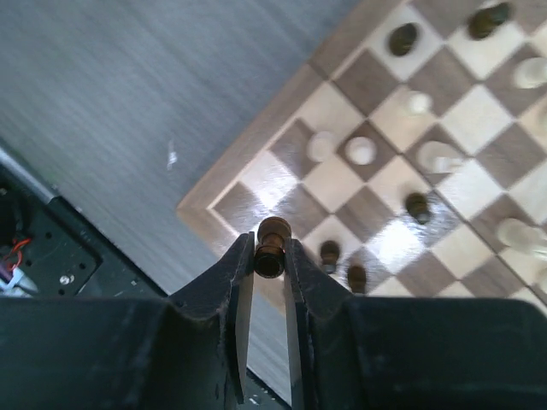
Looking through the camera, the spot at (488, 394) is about 1.1 inches away.
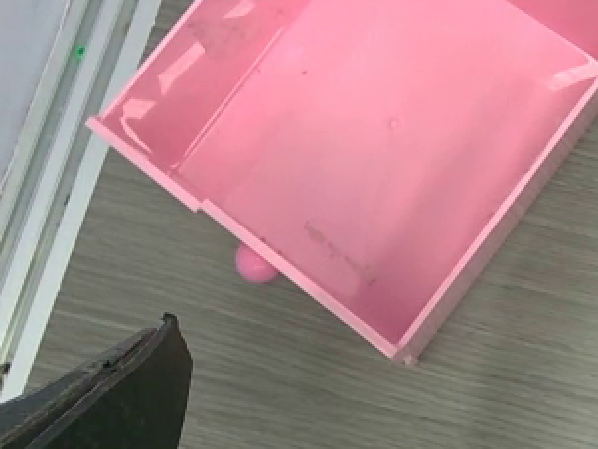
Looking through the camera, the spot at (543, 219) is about 13.2 inches away.
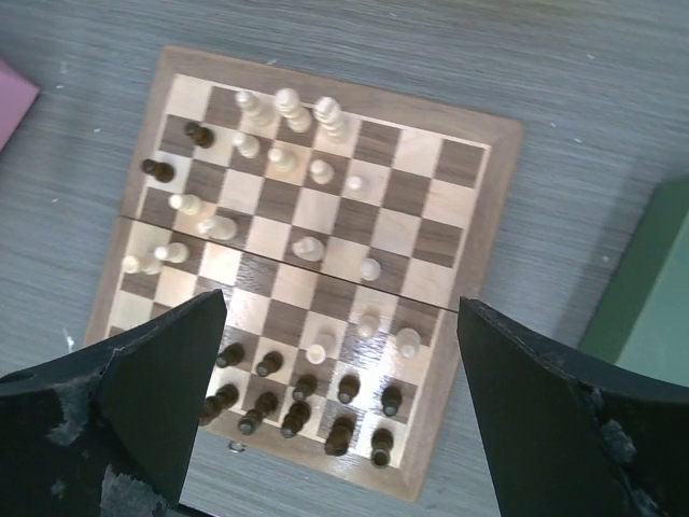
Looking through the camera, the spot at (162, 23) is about 14.2 inches away.
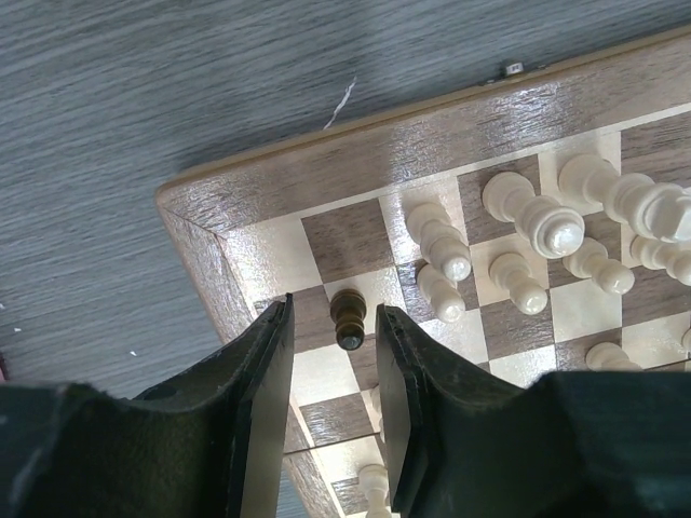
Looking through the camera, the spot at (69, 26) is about 6.0 inches away.
